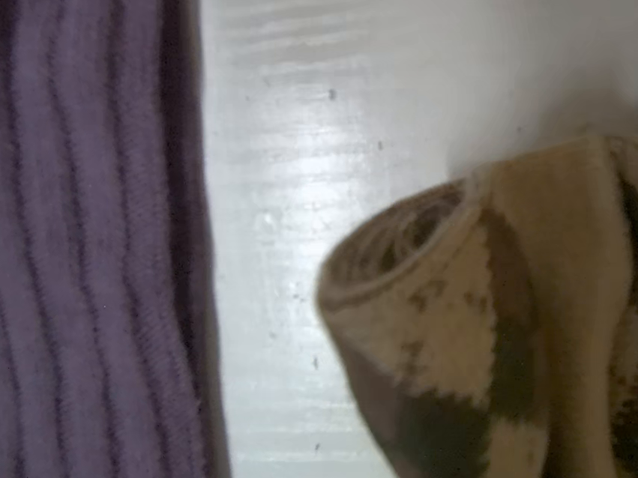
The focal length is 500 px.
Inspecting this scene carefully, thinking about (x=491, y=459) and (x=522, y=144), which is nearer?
(x=491, y=459)

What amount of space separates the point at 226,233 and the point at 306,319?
0.078ft

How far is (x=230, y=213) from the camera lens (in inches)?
4.54

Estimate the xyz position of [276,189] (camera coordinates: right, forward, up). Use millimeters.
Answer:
(-7, 110, 10)

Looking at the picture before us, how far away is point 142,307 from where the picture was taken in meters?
0.12

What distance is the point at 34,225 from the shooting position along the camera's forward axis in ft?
0.41

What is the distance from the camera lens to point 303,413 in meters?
0.12

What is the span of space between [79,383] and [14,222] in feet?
0.11

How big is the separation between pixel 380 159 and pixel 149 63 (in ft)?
0.15

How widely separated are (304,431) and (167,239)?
0.159ft

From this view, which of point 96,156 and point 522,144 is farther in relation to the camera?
point 96,156

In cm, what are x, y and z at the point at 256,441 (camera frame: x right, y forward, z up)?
(-1.1, 12.8, -4.2)

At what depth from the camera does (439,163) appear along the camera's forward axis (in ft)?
0.31

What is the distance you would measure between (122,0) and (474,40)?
6.5cm

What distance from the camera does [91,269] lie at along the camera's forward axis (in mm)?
121

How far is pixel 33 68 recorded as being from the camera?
0.375 feet

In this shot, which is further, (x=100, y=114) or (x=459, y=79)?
(x=100, y=114)

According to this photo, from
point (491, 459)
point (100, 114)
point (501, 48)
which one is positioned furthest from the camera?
point (100, 114)

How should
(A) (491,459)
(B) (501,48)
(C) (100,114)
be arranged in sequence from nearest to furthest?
(A) (491,459) → (B) (501,48) → (C) (100,114)

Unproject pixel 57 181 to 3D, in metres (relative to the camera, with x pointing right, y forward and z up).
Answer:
(-0.048, 0.119, 0.011)

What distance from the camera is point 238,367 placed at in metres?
0.12

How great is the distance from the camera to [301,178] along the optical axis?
0.11m
